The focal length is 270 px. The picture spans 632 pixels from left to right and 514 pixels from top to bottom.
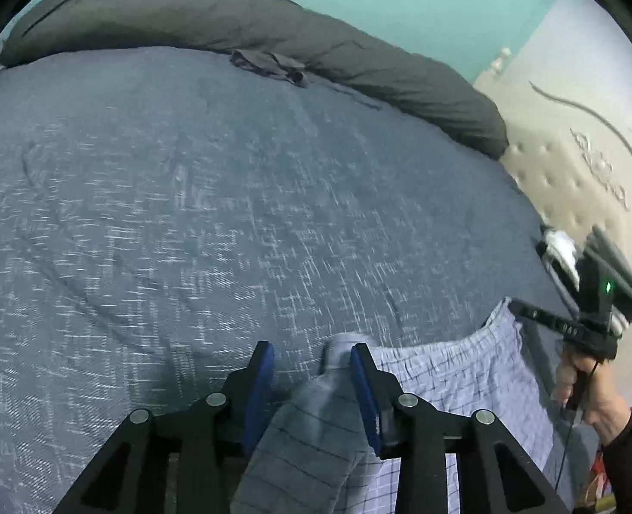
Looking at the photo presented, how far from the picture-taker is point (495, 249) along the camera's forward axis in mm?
390

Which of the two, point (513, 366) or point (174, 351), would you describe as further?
point (513, 366)

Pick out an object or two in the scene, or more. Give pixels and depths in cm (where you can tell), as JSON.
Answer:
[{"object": "small dark garment", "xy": [272, 67], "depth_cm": 42.2}, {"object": "blue bedspread", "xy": [224, 200], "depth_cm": 18.9}, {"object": "dark grey duvet roll", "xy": [267, 32]}, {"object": "cream tufted headboard", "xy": [577, 166]}]

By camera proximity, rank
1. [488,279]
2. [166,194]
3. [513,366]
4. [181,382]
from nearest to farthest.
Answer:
[181,382] < [166,194] < [513,366] < [488,279]

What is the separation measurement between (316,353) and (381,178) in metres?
0.26

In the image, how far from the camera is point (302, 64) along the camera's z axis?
454mm

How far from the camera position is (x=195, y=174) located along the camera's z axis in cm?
19.1

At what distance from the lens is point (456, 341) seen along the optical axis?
204 millimetres

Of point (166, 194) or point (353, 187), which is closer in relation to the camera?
point (166, 194)

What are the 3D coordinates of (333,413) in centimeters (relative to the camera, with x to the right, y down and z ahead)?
(0.9, 7.4, 11.0)

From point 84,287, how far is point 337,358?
0.496 ft

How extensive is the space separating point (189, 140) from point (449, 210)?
0.37 m

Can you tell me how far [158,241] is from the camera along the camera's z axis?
0.474 feet

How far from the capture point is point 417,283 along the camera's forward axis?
232 millimetres

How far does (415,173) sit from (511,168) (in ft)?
2.69

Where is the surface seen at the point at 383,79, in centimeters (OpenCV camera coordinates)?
(18.3, -48.7, 59.0)

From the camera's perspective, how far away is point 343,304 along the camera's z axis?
18.1 centimetres

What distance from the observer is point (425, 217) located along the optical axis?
0.32 m
